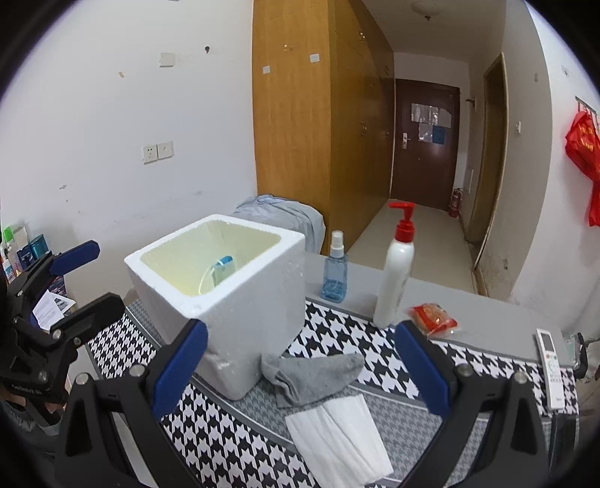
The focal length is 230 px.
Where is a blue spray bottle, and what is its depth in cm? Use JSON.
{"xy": [335, 268], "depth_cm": 38.2}
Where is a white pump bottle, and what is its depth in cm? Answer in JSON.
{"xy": [396, 270], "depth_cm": 29.3}
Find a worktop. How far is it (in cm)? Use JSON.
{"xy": [484, 319], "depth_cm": 32.6}
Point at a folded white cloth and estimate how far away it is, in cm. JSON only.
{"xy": [338, 439], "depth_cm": 18.9}
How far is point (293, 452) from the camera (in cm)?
18.5
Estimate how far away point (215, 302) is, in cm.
17.5
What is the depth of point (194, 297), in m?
0.18
